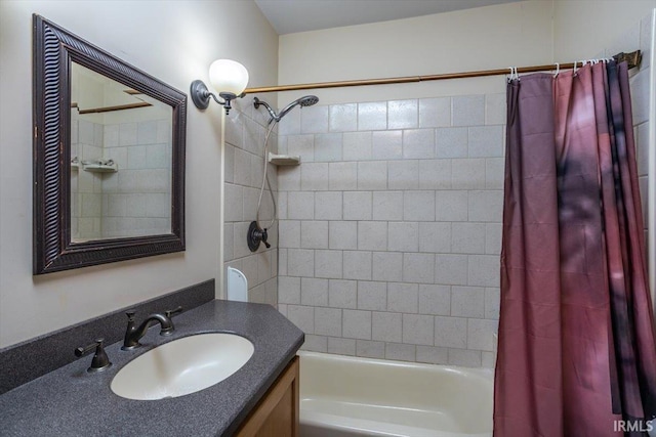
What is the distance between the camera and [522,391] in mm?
1103

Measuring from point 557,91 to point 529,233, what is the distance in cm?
55

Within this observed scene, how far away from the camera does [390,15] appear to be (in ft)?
6.48

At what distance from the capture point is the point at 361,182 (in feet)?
6.69

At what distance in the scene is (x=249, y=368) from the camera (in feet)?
2.60

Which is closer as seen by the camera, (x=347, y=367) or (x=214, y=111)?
(x=214, y=111)

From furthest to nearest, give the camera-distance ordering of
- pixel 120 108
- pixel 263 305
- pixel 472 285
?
1. pixel 472 285
2. pixel 263 305
3. pixel 120 108

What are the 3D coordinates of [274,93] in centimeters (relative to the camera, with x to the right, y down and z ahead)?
(-38, -88, 211)

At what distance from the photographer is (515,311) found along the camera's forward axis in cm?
112

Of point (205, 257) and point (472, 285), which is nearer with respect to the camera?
point (205, 257)

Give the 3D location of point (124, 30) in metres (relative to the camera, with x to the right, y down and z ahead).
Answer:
(-0.67, -0.62, 1.00)

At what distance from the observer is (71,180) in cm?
83

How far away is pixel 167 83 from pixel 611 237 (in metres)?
1.72

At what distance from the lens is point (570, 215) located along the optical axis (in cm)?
108

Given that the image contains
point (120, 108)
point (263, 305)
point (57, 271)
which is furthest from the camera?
point (263, 305)

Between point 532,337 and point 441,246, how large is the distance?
87cm

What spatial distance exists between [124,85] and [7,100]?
355mm

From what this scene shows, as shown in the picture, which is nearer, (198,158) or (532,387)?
(532,387)

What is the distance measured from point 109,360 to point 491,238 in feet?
6.38

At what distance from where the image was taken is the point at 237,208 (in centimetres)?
165

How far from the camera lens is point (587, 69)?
1.11m

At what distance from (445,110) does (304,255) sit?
1342mm

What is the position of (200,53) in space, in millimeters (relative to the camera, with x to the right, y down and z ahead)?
(-575, -744, 1354)
